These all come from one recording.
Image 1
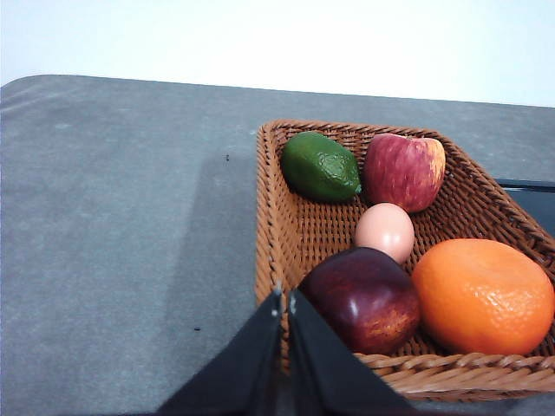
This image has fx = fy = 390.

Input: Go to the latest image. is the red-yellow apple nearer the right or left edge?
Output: Right
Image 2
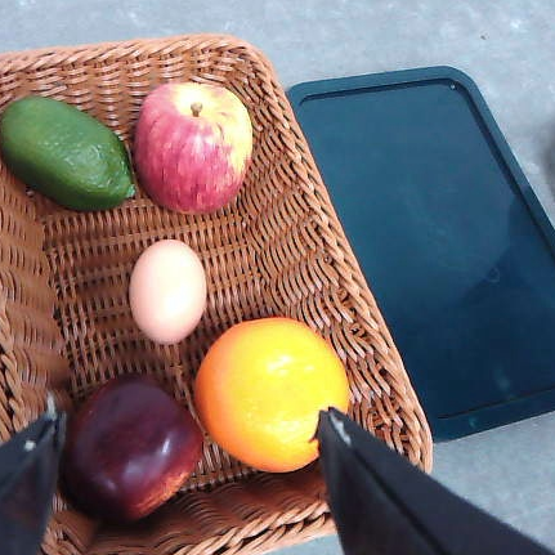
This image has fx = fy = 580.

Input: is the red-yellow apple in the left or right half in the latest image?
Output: Left
